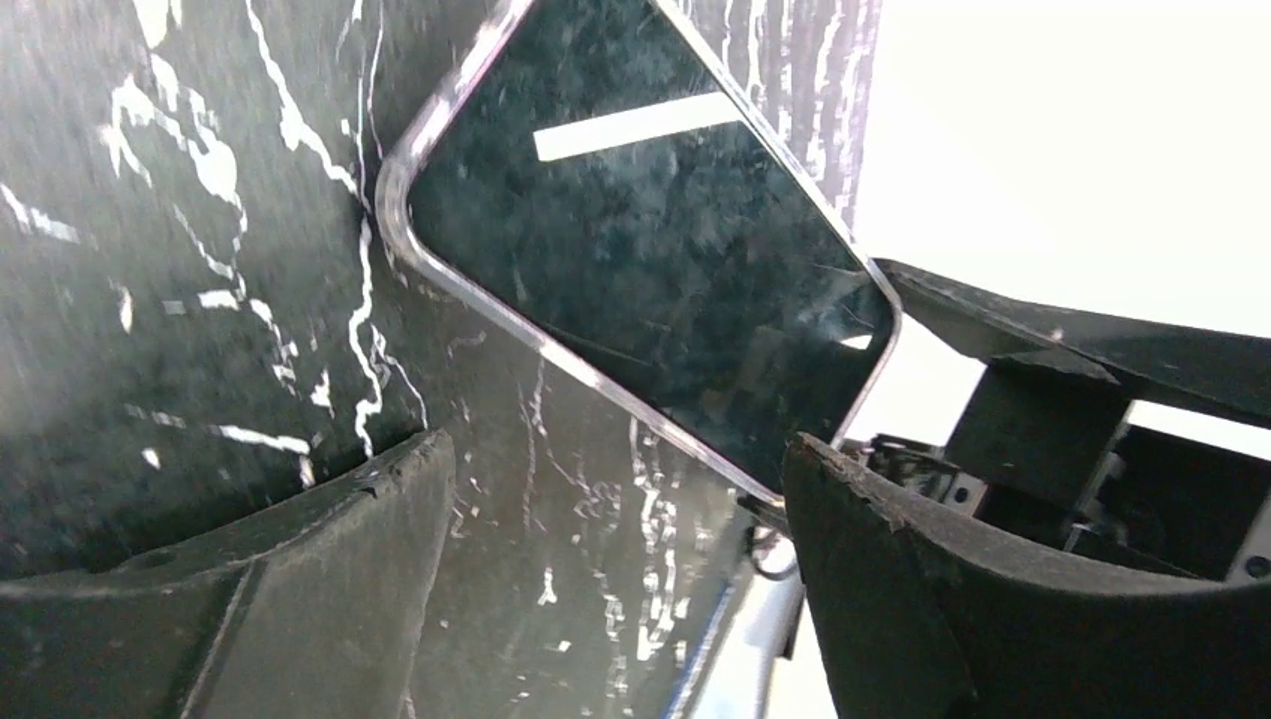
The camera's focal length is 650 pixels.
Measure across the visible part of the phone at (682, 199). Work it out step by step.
Physical span ≈ 7.4 cm
Edges: (567, 370), (748, 102)
Apparent span = √((748 - 567)² + (370 - 102)²) = 323 px
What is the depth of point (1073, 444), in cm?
20.7
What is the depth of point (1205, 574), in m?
0.183
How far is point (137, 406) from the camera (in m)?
0.091
